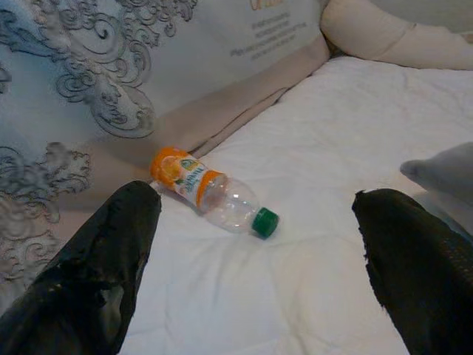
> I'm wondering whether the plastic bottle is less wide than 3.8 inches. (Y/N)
Y
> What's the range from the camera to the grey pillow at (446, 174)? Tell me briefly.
It's about 12.4 inches away.
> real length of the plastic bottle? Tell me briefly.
I make the plastic bottle about 7.1 inches.
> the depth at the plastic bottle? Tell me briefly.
Its depth is about 14.2 inches.
